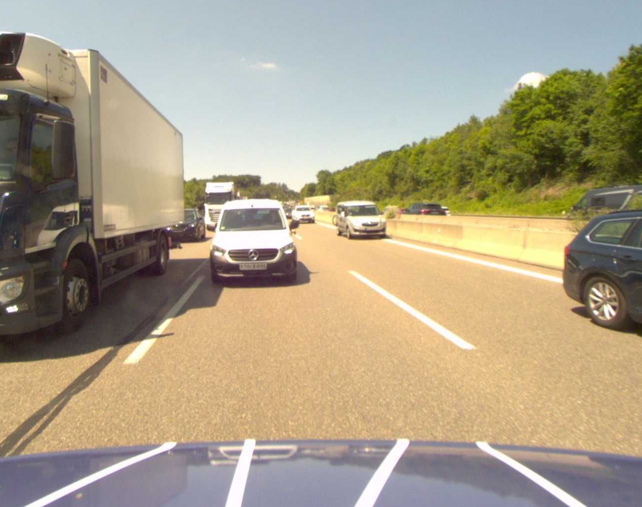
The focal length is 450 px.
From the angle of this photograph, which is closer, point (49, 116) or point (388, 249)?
point (49, 116)

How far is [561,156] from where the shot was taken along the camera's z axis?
62.6 metres

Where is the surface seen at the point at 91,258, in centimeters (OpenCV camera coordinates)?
(-324, 8, 592)

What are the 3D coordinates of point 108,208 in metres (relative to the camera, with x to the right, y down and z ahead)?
(-3.29, -0.68, 6.46)

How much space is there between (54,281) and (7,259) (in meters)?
0.76

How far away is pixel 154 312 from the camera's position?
729 cm

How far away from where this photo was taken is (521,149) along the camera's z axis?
63256 millimetres

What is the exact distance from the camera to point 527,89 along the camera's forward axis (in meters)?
66.2

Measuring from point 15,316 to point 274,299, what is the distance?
4.63 meters

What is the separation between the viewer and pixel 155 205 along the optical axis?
9633mm

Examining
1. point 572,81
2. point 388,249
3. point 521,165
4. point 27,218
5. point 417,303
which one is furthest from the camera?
point 521,165

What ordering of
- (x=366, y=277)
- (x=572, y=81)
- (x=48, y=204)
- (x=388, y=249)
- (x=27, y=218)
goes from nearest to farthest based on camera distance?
(x=27, y=218) < (x=48, y=204) < (x=366, y=277) < (x=388, y=249) < (x=572, y=81)

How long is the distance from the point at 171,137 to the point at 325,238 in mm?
12958

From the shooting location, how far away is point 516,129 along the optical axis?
2601 inches

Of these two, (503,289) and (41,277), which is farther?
(503,289)

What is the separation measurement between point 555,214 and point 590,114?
1334 cm

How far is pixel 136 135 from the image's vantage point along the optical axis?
26.6ft

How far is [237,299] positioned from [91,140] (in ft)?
12.5

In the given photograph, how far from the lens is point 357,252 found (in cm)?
1672

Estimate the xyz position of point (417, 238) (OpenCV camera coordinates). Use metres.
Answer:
(3.77, -0.68, 19.68)

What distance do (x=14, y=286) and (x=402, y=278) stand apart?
813 centimetres

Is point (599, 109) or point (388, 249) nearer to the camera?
point (388, 249)

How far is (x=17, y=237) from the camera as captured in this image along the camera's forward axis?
14.1 feet
